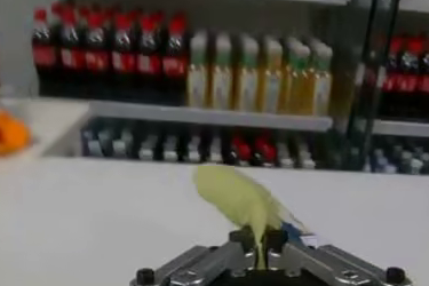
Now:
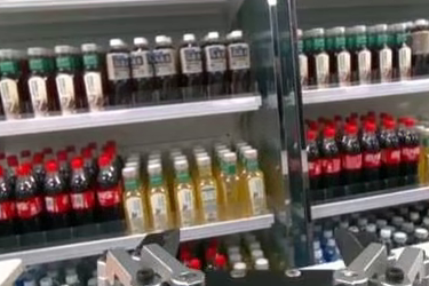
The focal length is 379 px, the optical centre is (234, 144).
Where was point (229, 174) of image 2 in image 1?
[297, 68]
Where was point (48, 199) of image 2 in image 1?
[115, 56]
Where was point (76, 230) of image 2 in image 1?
[138, 92]
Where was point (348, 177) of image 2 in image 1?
[420, 100]
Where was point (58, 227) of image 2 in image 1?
[122, 85]
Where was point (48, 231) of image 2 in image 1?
[112, 87]
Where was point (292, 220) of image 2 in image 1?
[348, 129]
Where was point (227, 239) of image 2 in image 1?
[277, 134]
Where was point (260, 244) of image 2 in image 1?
[308, 146]
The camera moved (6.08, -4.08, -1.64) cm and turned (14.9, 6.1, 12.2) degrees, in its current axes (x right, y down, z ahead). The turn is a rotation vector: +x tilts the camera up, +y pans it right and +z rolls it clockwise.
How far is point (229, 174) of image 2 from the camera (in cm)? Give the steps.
In image 1: (297, 68)
Lens distortion: small
Corrected for the turn = (297, 68) rotated by (-14.9, -6.1, -12.2) degrees = (249, 160)
Disparity in x = 249 - 229 = 20 px
Pixels from centre = 249 - 234 = 15 px
Depth = (focal length * move right - pixels from centre * move ahead) / disparity = (379 * 6.08 - 15 * (-1.64)) / 20 = (2304.32 - (-24.6)) / 20 = 2328.92 / 20 = 116.4 cm
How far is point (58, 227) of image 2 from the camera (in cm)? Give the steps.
In image 1: (122, 85)
Lens distortion: small
Corrected for the turn = (122, 85) rotated by (-14.9, -6.1, -12.2) degrees = (77, 214)
Disparity in x = 77 - 58 = 19 px
Pixels from centre = 77 - 234 = -157 px
Depth = (focal length * move right - pixels from centre * move ahead) / disparity = (379 * 6.08 - (-157) * (-1.64)) / 19 = (2304.32 - 257.48) / 19 = 2046.84 / 19 = 107.7 cm
